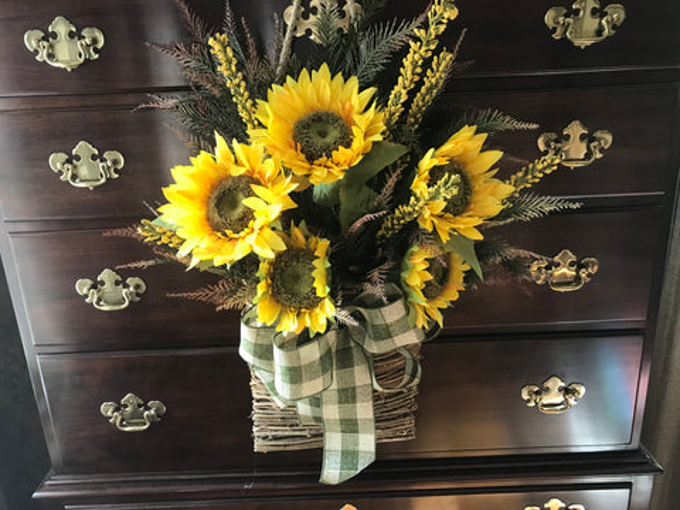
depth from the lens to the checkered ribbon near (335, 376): 1040 millimeters
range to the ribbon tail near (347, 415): 1057 millimeters
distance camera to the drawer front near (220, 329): 1219 millimeters
